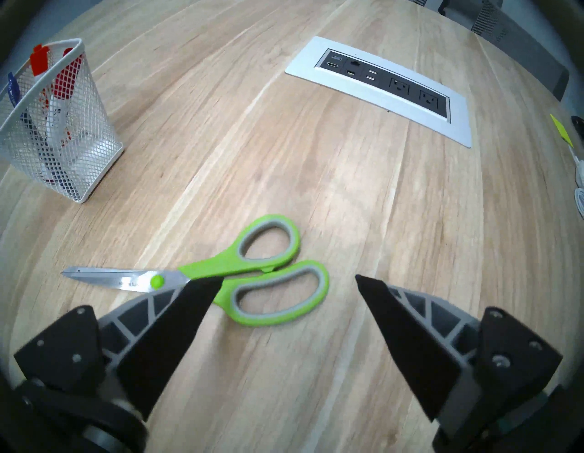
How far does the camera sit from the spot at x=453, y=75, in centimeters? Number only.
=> 31.0
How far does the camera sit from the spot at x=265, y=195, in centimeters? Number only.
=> 18.8
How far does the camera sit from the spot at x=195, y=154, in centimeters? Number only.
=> 20.0
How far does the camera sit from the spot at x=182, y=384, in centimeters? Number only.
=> 12.8
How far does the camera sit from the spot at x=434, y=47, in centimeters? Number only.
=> 35.0
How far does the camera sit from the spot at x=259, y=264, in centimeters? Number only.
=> 15.2
